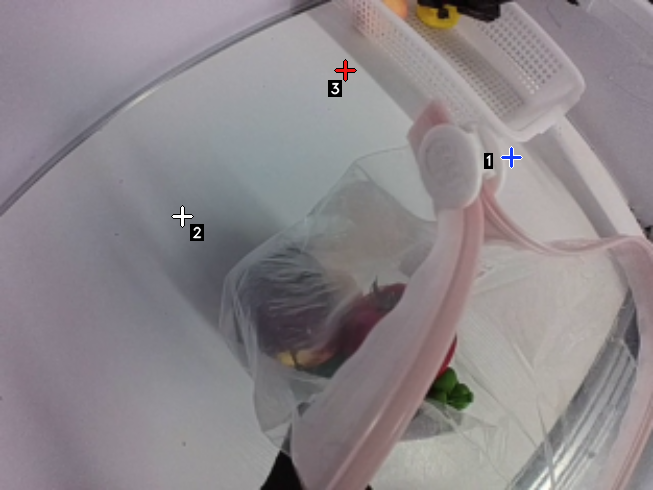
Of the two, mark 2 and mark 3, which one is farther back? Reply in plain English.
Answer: mark 3
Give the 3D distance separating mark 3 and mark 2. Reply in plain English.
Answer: approx 29.2 cm
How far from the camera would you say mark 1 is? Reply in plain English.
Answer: Roughly 44.6 cm from the viewpoint.
